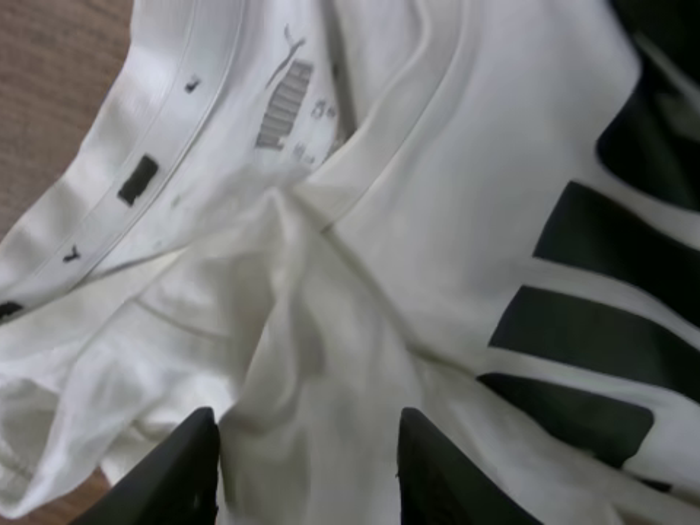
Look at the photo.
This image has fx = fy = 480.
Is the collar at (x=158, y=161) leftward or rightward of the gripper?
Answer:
left
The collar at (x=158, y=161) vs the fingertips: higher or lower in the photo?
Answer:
higher
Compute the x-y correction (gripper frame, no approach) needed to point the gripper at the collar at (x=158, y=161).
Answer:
left 3.4 centimetres and up 4.6 centimetres
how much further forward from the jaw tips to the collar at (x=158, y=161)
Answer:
about 3.7 centimetres
